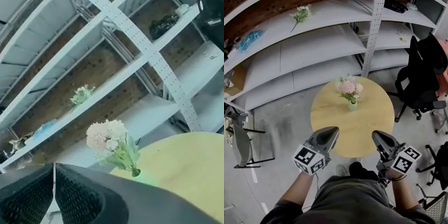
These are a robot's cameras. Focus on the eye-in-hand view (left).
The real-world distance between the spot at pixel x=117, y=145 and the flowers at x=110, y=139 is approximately 0.023 m.
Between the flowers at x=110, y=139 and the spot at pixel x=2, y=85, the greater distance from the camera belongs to the spot at pixel x=2, y=85.
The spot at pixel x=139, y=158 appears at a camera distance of 0.602 m.
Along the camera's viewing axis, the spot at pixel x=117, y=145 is 0.327 m out.
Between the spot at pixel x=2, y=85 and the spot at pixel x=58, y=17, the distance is 1.136 m.
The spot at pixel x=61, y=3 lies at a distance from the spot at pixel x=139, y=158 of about 1.366 m.
